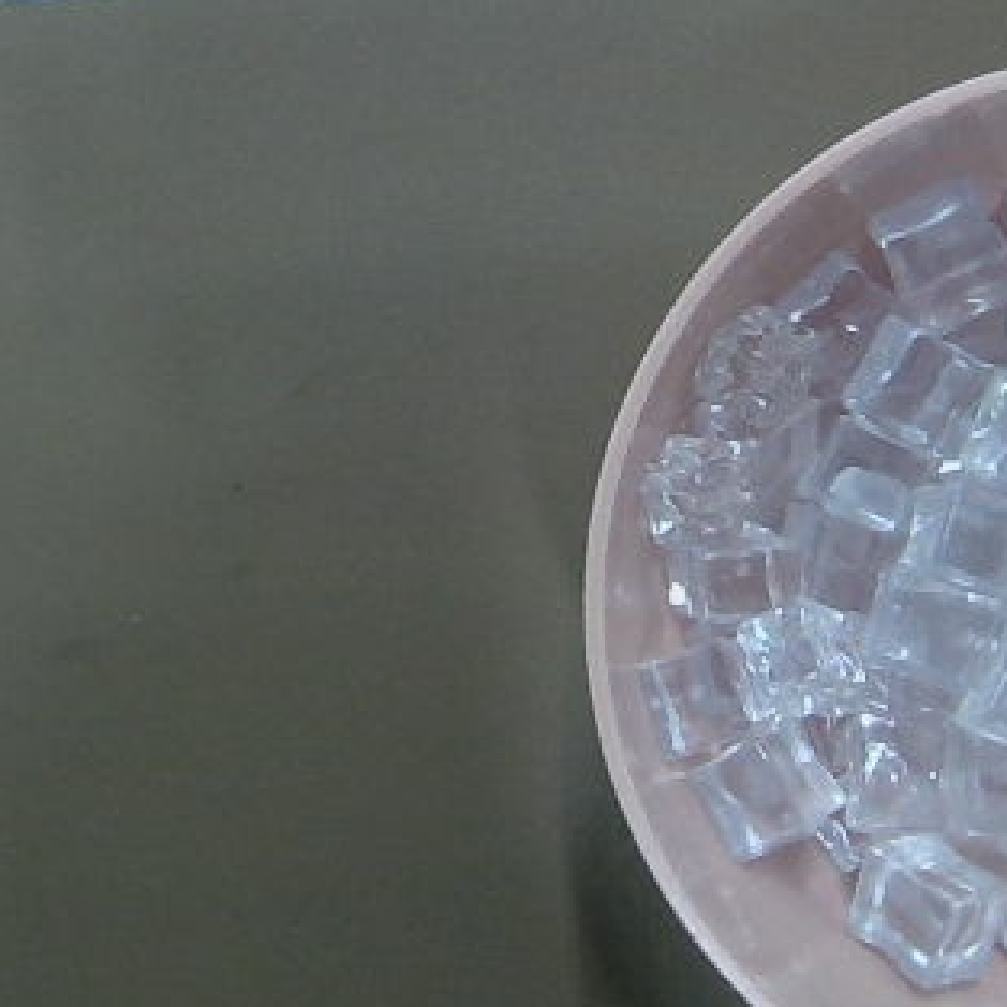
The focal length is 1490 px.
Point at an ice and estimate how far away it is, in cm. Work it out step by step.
Location: (928, 908)
Endpoints: (891, 960), (962, 857)
Span in pixels = √((962 − 891)² + (960 − 857)²) = 125 px
Real span ≈ 2.7 cm
Depth = focal length × real span / span in pixels = 1490 × 2.7 / 125 = 32.2 cm
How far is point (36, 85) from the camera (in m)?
0.382
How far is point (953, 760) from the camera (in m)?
0.311
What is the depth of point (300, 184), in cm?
37.6
